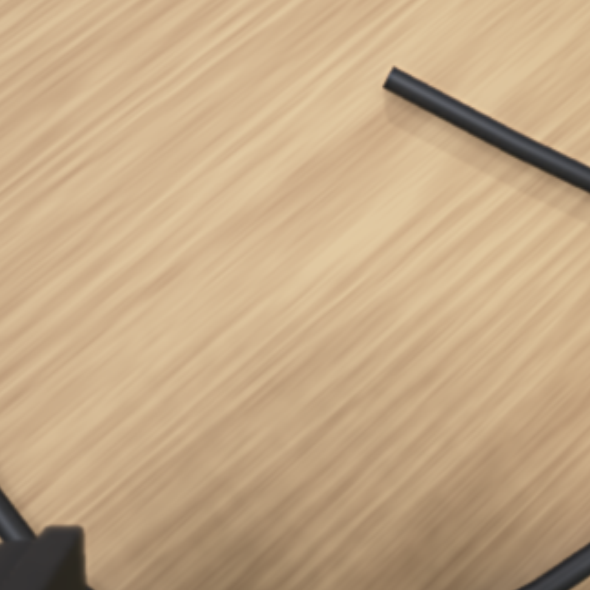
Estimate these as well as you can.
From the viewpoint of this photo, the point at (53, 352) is 21.8 centimeters away.
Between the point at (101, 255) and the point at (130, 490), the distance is 6.0 centimeters.
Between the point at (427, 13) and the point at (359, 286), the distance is 8.1 centimeters.
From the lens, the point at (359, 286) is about 22.1 centimeters away.
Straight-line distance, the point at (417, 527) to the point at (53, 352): 10.3 centimeters.
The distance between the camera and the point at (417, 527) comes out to 21.5 centimeters.
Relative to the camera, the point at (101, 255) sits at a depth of 22.1 centimeters.
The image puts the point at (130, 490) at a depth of 21.5 centimeters.
